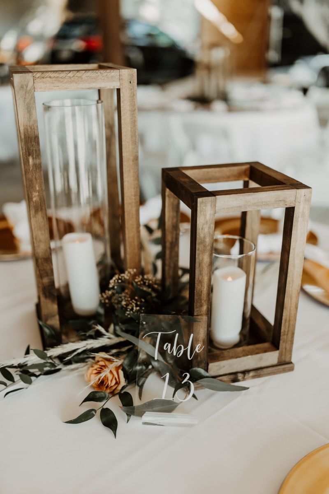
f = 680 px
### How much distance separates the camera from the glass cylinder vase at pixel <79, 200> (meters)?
1.21 m

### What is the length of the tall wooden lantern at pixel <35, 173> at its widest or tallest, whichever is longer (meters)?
0.45 m

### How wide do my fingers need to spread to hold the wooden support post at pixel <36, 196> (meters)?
0.03 m

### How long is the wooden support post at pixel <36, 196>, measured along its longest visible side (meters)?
0.43 m

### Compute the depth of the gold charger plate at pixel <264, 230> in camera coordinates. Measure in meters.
1.66 m

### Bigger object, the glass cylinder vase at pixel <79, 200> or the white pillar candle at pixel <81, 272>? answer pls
The glass cylinder vase

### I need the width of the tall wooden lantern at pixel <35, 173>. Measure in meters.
0.19 m

